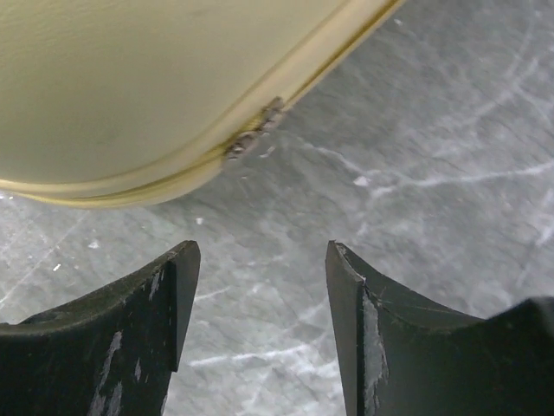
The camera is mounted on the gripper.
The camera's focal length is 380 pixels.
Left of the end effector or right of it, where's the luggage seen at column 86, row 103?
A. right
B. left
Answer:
B.
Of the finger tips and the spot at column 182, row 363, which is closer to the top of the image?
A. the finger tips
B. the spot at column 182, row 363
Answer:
A.
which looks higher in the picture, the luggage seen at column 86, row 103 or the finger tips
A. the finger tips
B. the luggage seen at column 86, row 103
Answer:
B.
